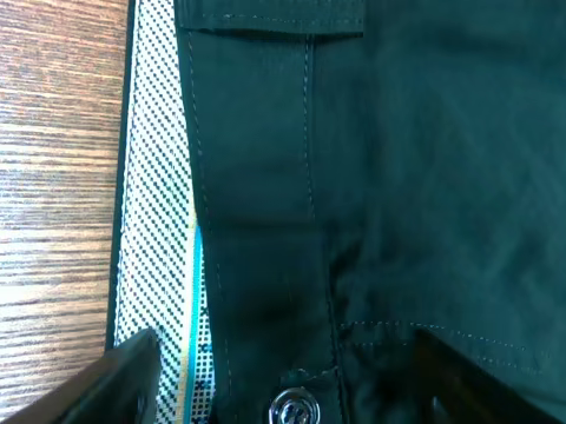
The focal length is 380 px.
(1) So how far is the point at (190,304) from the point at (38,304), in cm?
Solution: approx. 3.7 centimetres
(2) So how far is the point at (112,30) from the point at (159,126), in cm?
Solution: approx. 2.9 centimetres
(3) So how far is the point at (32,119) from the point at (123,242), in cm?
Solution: approx. 3.8 centimetres
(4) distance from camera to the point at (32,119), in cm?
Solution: approx. 9.5 centimetres
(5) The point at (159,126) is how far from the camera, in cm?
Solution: approx. 10.5 centimetres
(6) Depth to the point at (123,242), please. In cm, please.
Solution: approx. 10.1 centimetres
